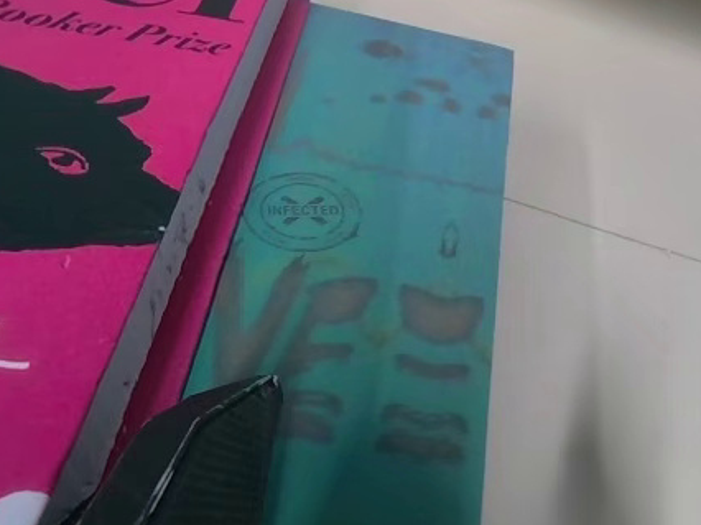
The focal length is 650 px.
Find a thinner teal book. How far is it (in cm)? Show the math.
Pixel: (369, 427)
Edges: (195, 358), (489, 379)
Size in the image = sqrt((489 - 195)^2 + (379 - 358)^2) = 295 px
Real size ≈ 5.4 cm
Distance from the camera = focal length * real size / size in the image = 650 * 5.4 / 295 = 11.9 cm
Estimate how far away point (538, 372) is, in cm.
17.1
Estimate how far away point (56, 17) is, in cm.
12.1
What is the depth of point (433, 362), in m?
0.125
